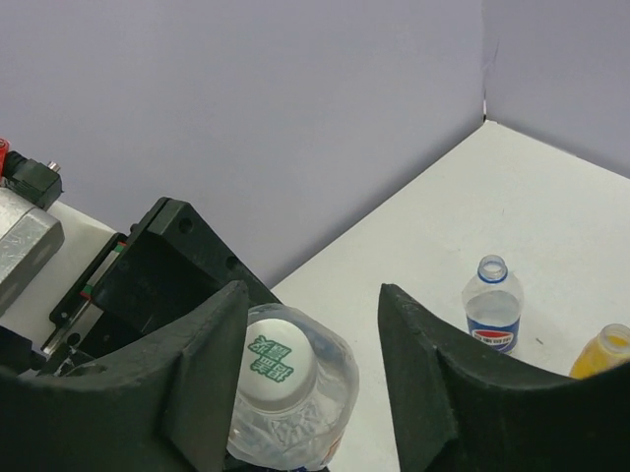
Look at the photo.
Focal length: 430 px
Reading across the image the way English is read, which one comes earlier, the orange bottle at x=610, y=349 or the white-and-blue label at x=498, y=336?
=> the white-and-blue label
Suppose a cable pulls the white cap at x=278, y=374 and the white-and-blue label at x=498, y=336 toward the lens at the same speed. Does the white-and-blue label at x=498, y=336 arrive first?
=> no
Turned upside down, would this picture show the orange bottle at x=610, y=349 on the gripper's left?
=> yes
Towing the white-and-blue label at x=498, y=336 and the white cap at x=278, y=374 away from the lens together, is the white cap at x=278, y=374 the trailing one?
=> yes
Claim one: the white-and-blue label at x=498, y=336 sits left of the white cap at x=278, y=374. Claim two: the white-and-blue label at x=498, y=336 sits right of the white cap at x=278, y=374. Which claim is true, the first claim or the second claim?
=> the second claim
